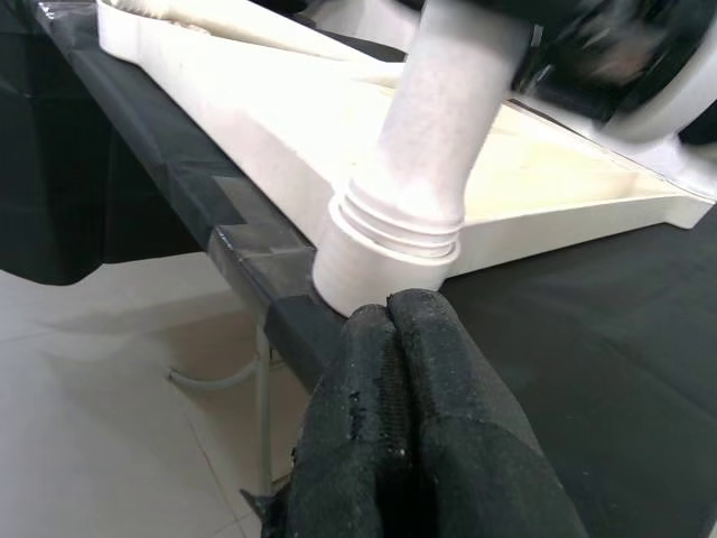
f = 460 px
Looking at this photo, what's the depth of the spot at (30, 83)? about 22.9 inches
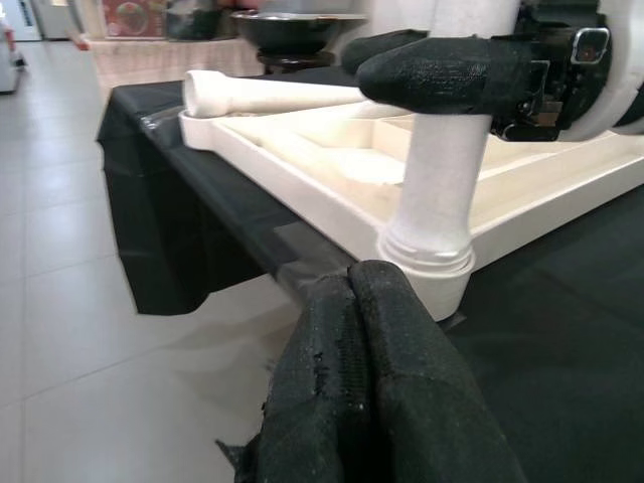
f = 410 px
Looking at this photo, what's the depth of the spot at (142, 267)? about 34.4 inches
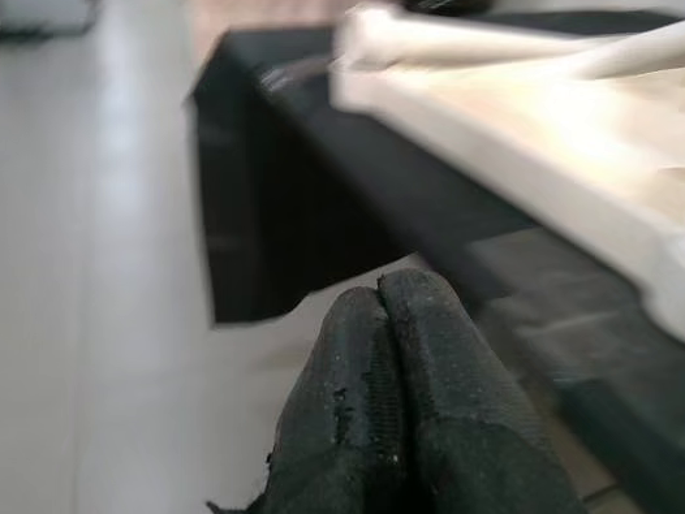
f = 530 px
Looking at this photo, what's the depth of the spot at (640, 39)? about 16.4 inches
